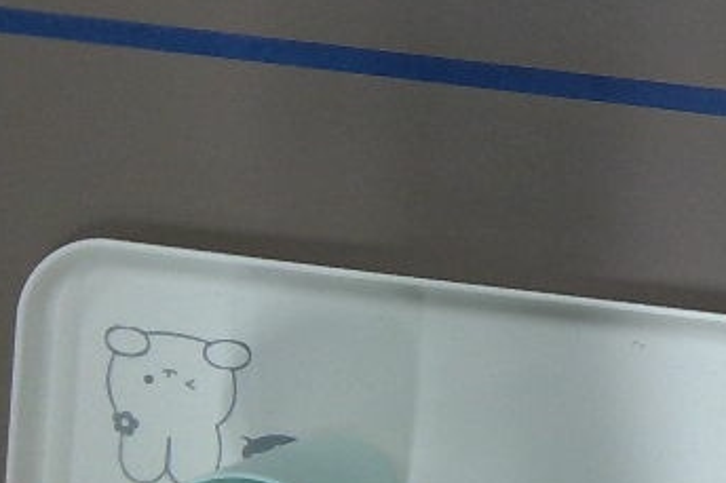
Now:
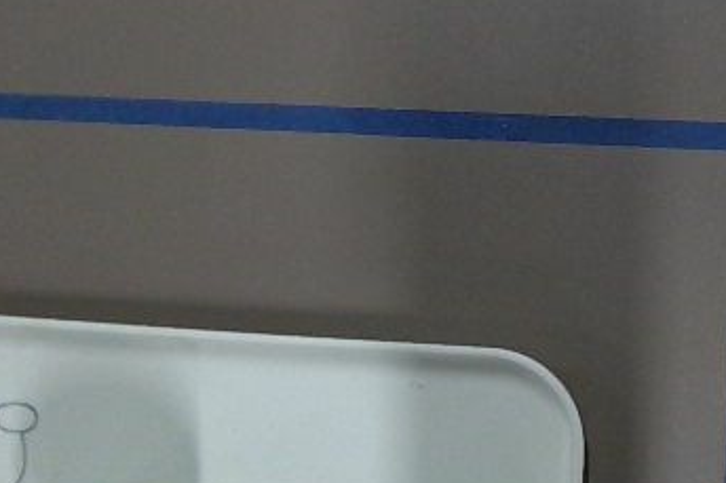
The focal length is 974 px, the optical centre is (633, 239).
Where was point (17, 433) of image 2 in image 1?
[228, 370]
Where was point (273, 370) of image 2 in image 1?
[495, 323]
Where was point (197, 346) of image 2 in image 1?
[420, 296]
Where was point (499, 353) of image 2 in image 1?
[723, 318]
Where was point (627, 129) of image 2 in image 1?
out of view
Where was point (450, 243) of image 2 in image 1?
[678, 212]
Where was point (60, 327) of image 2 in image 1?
[284, 270]
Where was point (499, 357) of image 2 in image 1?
[723, 322]
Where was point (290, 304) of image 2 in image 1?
[514, 261]
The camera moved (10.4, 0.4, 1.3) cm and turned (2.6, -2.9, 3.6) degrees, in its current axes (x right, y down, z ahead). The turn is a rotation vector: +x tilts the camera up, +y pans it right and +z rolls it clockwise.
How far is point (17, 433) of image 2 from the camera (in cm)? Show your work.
Same point in image 1: (228, 370)
Lens distortion: small
With the camera's turn undone = (228, 370) rotated by (-2.6, 2.9, -3.6) degrees = (292, 436)
Shift in x = 292 − 17 = 275 px
Pixels from centre = 292 − 633 = -341 px
Depth = (focal length × move right − pixels from centre × move ahead) / shift = (974 × 10.4 − (-341) × 1.3) / 275 = (10129.6 − (-443.3)) / 275 = 10572.9 / 275 = 38.4 cm
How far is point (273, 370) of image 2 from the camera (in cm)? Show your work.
Same point in image 1: (495, 323)
Lens distortion: small
With the camera's turn undone = (495, 323) rotated by (-2.6, 2.9, -3.6) degrees = (551, 374)
Shift in x = 551 − 273 = 278 px
Pixels from centre = 551 − 633 = -82 px
Depth = (focal length × move right − pixels from centre × move ahead) / shift = (974 × 10.4 − (-82) × 1.3) / 278 = (10129.6 − (-106.6)) / 278 = 10236.2 / 278 = 36.8 cm
